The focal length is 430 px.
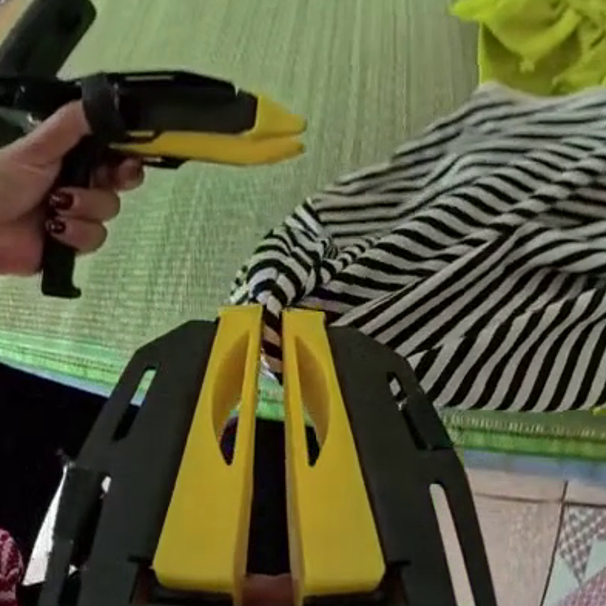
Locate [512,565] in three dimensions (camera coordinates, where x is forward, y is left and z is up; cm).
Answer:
(62.7, -37.7, -45.2)

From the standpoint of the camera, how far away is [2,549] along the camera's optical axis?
0.988 ft

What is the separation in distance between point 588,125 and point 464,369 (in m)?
0.181

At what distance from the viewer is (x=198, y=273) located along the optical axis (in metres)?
0.335

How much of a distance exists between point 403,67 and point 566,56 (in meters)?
0.129

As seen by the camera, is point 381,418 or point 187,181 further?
point 187,181

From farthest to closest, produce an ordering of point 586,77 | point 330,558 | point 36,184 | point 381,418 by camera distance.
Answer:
point 586,77 → point 36,184 → point 381,418 → point 330,558

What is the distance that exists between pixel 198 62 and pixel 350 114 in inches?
7.62

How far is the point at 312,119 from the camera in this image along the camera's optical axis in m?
0.339

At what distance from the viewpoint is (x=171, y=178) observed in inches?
14.61

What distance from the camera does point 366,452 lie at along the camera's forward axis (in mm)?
78

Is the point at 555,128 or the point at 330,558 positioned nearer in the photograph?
the point at 330,558

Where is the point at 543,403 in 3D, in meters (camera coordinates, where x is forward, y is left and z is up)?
(0.200, -0.124, -0.050)

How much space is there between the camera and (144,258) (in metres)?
0.358

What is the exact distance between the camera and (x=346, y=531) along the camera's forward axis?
0.065 m

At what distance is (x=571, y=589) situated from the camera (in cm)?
57.6

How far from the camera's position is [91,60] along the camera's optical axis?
48.6cm

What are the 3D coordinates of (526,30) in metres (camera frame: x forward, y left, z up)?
(0.255, -0.163, 0.196)

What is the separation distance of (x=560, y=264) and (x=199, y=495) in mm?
220

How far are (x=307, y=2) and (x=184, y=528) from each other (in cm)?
46.2

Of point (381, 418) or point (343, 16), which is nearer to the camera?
point (381, 418)

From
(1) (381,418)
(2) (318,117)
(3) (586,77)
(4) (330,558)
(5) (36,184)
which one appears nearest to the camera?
(4) (330,558)

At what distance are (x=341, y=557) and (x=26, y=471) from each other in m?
0.498
